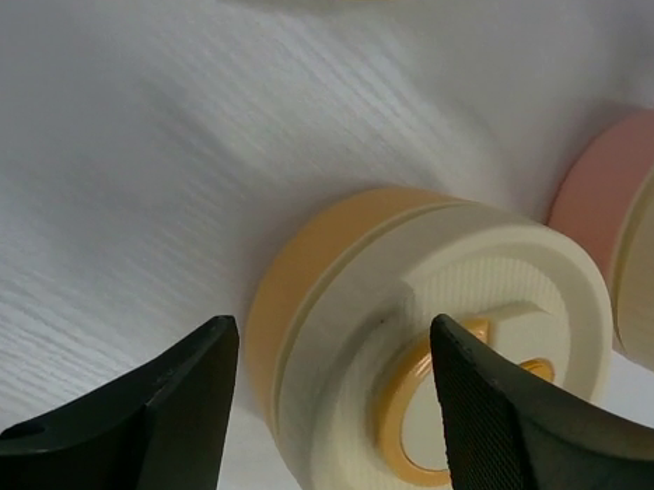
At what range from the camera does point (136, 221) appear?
6.70 inches

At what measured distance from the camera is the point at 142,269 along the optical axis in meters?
0.175

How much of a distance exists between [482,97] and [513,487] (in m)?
0.166

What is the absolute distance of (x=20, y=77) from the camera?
5.75 inches

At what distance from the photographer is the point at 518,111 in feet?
0.730

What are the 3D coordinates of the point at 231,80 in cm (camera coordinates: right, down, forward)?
(-2.9, -5.1, 17.0)

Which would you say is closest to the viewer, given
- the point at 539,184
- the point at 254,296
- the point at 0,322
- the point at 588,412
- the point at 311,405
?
the point at 588,412

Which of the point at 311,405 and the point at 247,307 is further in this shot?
the point at 247,307

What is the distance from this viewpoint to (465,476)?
0.108 metres

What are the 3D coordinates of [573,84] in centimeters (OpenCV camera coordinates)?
(10.4, -6.8, 23.1)

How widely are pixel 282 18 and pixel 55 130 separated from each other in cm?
7.5

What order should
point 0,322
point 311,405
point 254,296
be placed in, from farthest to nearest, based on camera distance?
point 254,296
point 0,322
point 311,405

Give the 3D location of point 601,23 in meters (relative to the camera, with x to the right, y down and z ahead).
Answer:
(0.114, -0.092, 0.228)

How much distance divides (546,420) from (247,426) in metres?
0.154

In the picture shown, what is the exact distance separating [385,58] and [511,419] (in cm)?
14.3

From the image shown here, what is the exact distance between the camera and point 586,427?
0.074m

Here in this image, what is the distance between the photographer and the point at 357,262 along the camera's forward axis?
0.153 m

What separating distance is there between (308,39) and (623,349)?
0.178 meters

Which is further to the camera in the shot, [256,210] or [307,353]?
[256,210]

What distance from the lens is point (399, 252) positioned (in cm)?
14.9

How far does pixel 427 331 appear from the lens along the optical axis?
15.3 cm

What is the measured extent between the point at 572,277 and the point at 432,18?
0.101 meters

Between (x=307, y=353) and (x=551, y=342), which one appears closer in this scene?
(x=307, y=353)
